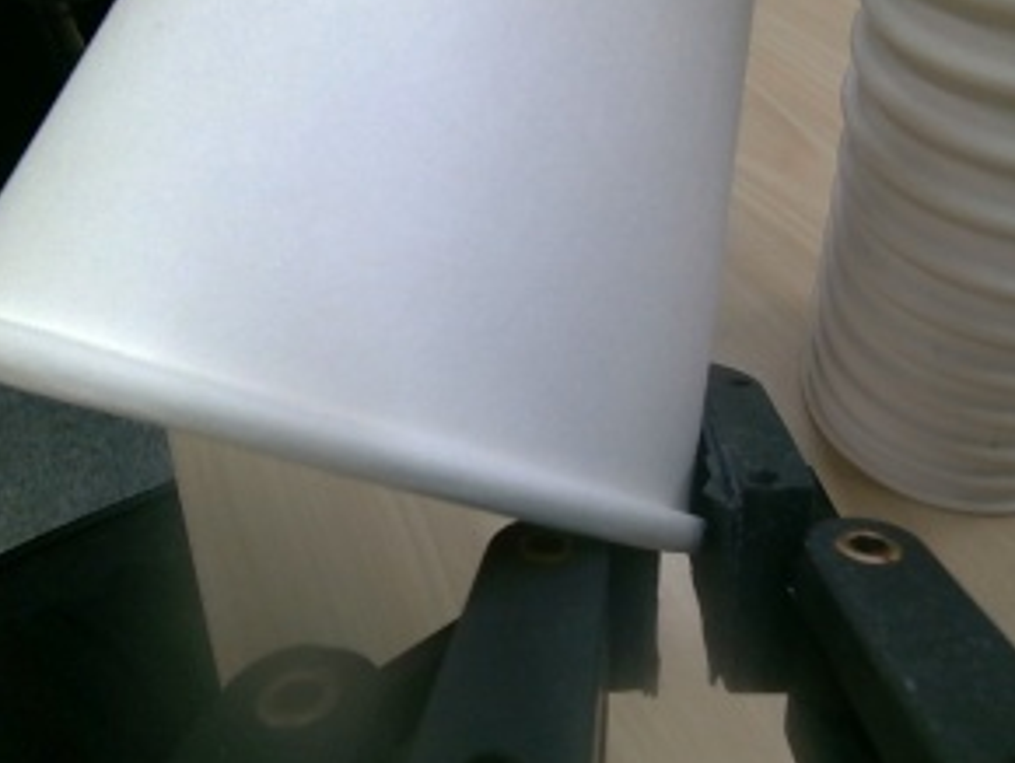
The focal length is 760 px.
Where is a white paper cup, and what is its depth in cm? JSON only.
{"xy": [344, 253], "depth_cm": 6.7}
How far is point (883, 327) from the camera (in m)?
0.170
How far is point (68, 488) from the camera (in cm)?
118.6
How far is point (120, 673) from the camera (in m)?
0.324
